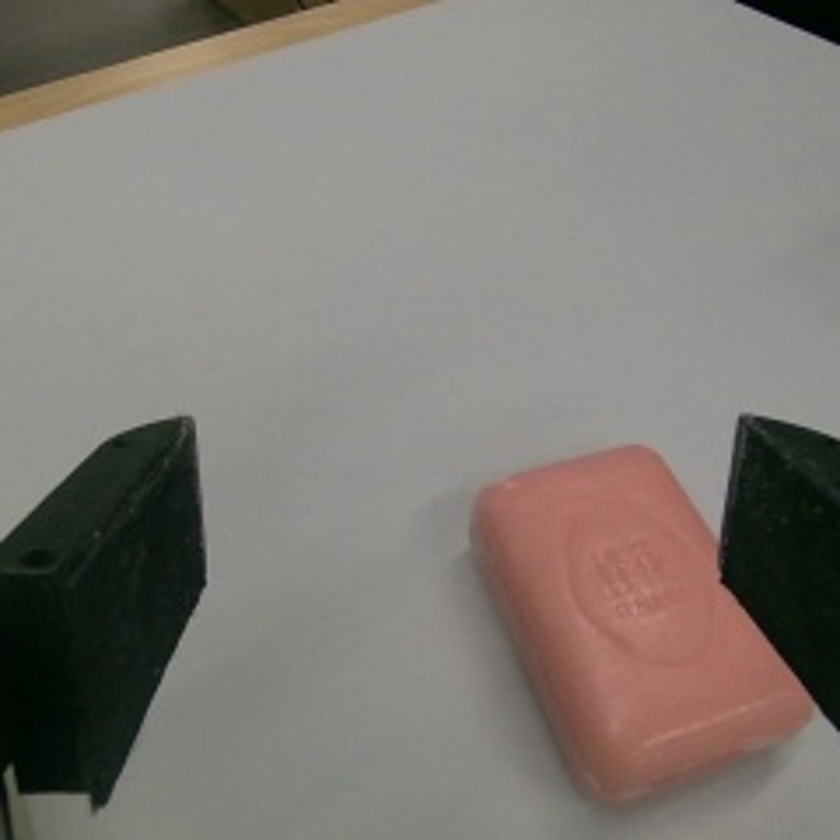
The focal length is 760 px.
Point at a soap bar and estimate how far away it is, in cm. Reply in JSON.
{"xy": [638, 617], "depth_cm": 16.6}
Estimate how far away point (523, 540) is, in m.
0.180
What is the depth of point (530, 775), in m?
0.172
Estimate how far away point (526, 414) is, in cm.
24.1
